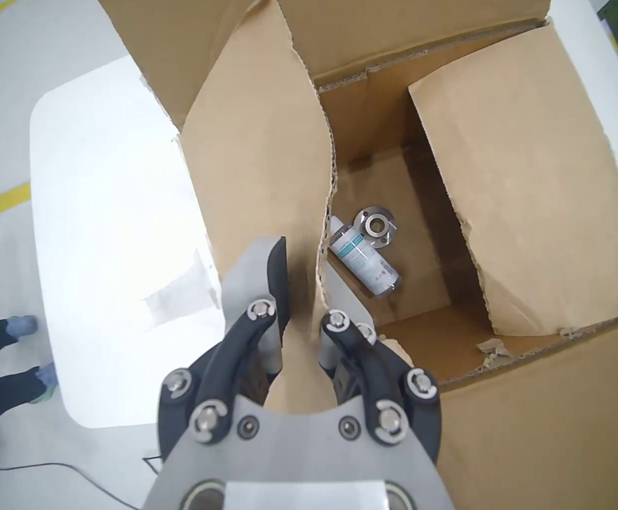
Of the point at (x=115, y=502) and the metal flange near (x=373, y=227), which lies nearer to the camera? The metal flange near (x=373, y=227) sits closer.
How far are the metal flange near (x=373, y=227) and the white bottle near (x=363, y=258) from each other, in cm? It comes to 4.4 cm.
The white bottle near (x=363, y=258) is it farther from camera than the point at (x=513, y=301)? yes
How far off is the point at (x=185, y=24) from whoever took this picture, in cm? That's 14.0 cm.
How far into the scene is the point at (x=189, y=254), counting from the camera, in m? Depth: 0.341 m.
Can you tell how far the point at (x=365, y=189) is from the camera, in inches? Somewhere near 12.8 in.
